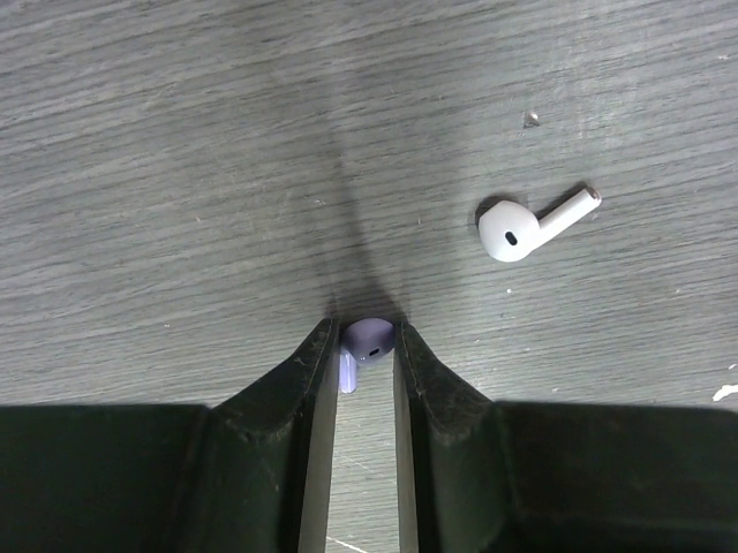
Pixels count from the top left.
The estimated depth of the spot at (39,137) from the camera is 12 centimeters.
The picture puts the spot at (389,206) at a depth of 13 centimeters.
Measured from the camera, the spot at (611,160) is 12 centimeters away.
